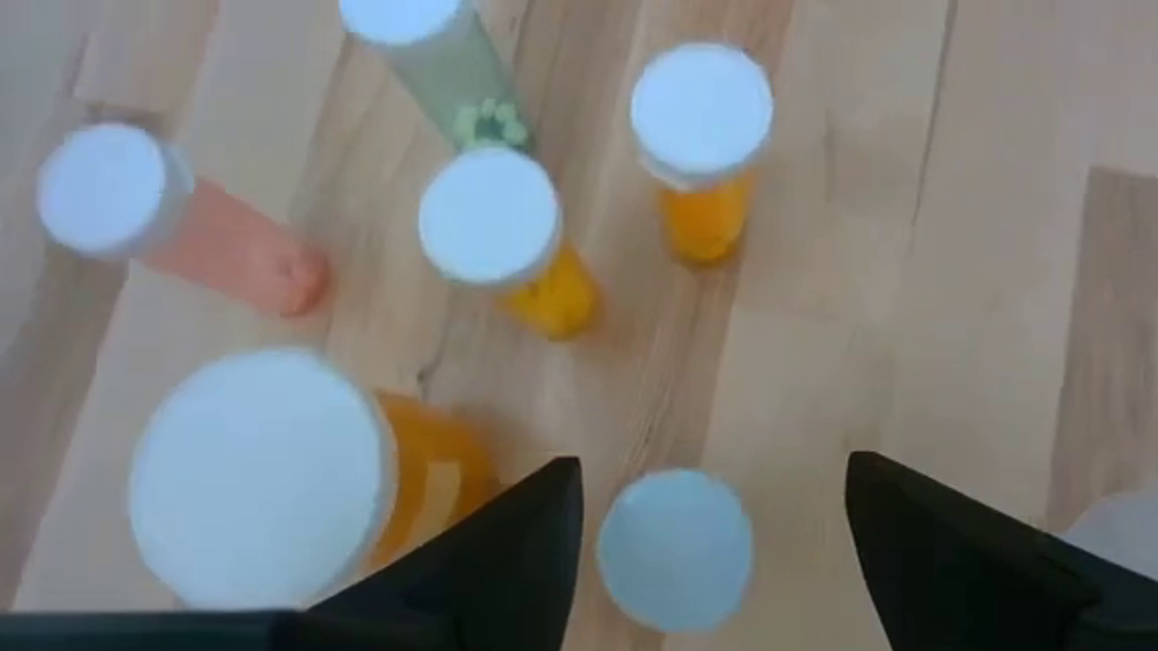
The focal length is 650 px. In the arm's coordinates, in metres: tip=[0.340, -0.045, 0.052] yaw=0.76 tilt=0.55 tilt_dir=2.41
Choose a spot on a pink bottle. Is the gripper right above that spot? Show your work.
Pink bottle: pixel (127, 208)
Going straight down, the gripper lands at: (709, 484)
Error right in the image ≈ -0.111 m
Error up in the image ≈ 0.052 m
Image right, in the arm's axes = (cos(yaw), sin(yaw)) = (cos(0.76), sin(0.76)) = (0.725, 0.689)
Image up, in the arm's axes = (-sin(yaw), cos(yaw)) = (-0.689, 0.725)
Move = error right × image right + error up × image up = -0.111 × (0.725, 0.689) + 0.052 × (-0.689, 0.725) = (-0.116, -0.039) m
Goal = tip + move = (0.340, -0.045) + (-0.116, -0.039) = (0.224, -0.084) m
Length of the move = √((-0.116)² + (-0.039)²) = 0.122 m
Lined up (within 0.02 m)? 0.122 ≥ 0.02, so no
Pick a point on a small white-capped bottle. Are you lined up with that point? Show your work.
Small white-capped bottle: pixel (699, 97)
Going straight down, the gripper lands at: (709, 484)
Error right in the image ≈ 0.000 m
Error up in the image ≈ 0.069 m
Image right, in the arm's axes = (cos(yaw), sin(yaw)) = (cos(0.76), sin(0.76)) = (0.725, 0.689)
Image up, in the arm's axes = (-sin(yaw), cos(yaw)) = (-0.689, 0.725)
Move = error right × image right + error up × image up = 0.000 × (0.725, 0.689) + 0.069 × (-0.689, 0.725) = (-0.048, 0.050) m
Goal = tip + move = (0.340, -0.045) + (-0.048, 0.050) = (0.292, 0.005) m
Length of the move = √((-0.048)² + 0.050²) = 0.069 m
Lined up (within 0.02 m)? 0.069 ≥ 0.02, so no
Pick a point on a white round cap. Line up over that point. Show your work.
White round cap: pixel (266, 464)
Going straight down, the gripper lands at: (709, 484)
Error right in the image ≈ -0.075 m
Error up in the image ≈ 0.002 m
Image right, in the arm's axes = (cos(yaw), sin(yaw)) = (cos(0.76), sin(0.76)) = (0.725, 0.689)
Image up, in the arm's axes = (-sin(yaw), cos(yaw)) = (-0.689, 0.725)
Move = error right × image right + error up × image up = -0.075 × (0.725, 0.689) + 0.002 × (-0.689, 0.725) = (-0.056, -0.050) m
Goal = tip + move = (0.340, -0.045) + (-0.056, -0.050) = (0.284, -0.095) m
Length of the move = √((-0.056)² + (-0.050)²) = 0.075 m
Lined up to begin with (within 0.02 m)? 0.075 ≥ 0.02, so no
